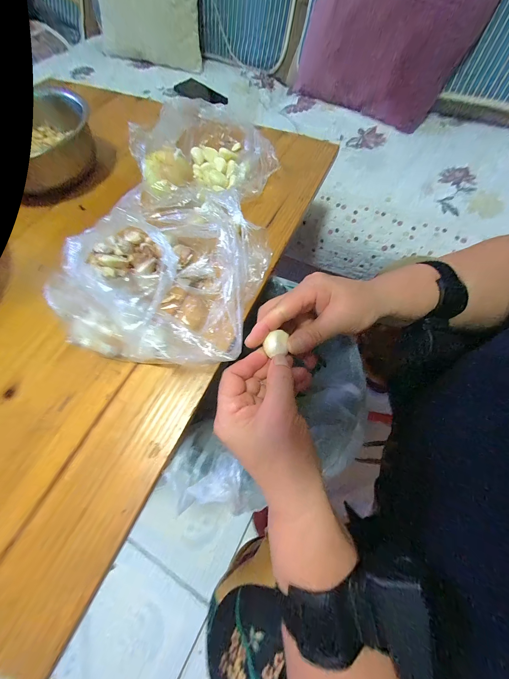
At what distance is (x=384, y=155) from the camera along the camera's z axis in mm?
550

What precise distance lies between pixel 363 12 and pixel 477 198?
1.292 feet

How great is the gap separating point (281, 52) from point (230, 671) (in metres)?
1.213

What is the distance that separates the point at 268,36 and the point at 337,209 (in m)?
0.599

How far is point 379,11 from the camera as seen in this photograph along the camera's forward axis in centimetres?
43.0

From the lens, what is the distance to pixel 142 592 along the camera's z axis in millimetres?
561

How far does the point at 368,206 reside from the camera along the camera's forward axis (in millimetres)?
491

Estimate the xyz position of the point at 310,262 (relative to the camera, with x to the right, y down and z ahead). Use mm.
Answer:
(143, -194, 594)

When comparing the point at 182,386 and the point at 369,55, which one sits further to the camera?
the point at 369,55

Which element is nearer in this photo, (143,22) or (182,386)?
(182,386)

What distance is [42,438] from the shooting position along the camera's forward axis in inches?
8.40

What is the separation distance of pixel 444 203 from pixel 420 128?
0.246 metres

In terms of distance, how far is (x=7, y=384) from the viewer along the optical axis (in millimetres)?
234

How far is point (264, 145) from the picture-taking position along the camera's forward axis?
1.059 feet

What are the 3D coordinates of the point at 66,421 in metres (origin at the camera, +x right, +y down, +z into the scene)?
(-0.176, 0.077, 0.220)

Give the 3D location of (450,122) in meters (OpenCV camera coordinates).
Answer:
(0.481, -0.531, 0.574)

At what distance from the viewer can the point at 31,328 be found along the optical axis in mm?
257

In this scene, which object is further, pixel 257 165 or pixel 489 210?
pixel 489 210

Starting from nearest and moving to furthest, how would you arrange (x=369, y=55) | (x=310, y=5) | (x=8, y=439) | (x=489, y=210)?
(x=8, y=439), (x=489, y=210), (x=369, y=55), (x=310, y=5)

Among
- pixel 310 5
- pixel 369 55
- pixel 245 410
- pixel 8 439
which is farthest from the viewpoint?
pixel 310 5

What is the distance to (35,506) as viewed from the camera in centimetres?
19.2

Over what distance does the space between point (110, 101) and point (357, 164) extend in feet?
1.748

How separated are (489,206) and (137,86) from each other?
94.1cm
